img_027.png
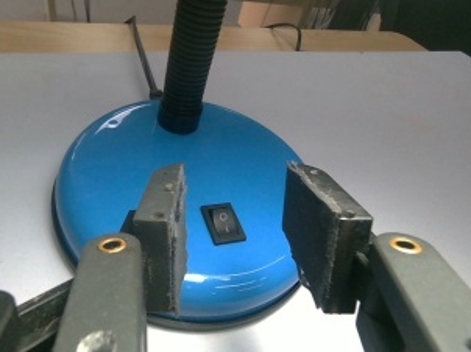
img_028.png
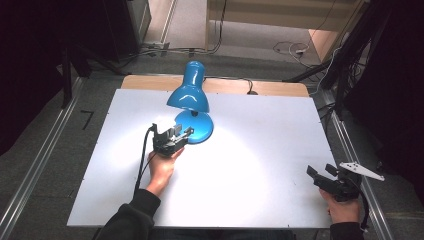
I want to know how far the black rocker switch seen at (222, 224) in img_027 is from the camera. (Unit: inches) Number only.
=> 5.9
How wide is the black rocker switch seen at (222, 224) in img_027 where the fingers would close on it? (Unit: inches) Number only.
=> 0.6
